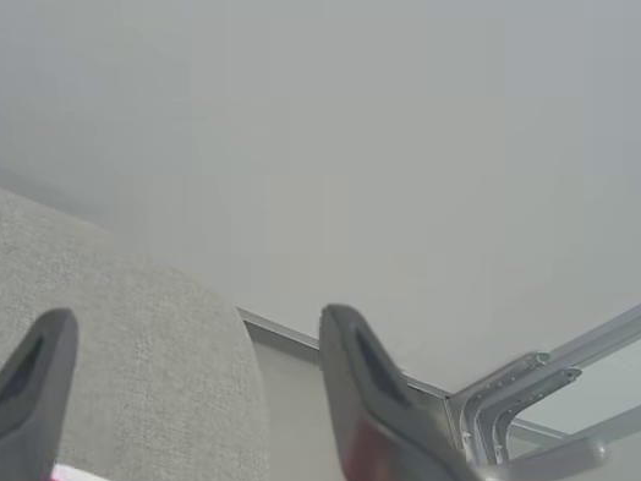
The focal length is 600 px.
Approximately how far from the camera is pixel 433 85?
59.6 cm

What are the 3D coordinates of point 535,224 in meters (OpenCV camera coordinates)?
(0.235, -0.018, 0.744)

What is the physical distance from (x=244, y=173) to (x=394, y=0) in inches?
9.06

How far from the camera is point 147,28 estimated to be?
0.520 metres

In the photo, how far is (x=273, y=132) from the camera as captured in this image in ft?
2.028

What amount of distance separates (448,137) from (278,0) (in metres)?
0.228

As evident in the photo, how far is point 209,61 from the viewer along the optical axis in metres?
0.551

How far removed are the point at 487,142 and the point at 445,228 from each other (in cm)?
12.4

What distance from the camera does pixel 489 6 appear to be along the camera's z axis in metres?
0.546

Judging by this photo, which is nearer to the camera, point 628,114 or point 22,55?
point 22,55

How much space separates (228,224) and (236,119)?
0.152 meters

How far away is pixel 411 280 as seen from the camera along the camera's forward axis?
800 mm

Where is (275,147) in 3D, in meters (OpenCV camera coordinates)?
(-0.047, -0.096, 0.631)

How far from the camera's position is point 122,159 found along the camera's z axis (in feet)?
2.053

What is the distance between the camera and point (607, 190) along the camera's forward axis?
2.352 feet

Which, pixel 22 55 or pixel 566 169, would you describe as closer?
pixel 22 55

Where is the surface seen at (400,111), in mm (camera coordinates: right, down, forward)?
(74, -125, 613)

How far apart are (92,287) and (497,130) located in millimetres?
455

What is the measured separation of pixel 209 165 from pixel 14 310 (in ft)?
1.257

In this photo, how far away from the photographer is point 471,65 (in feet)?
1.920
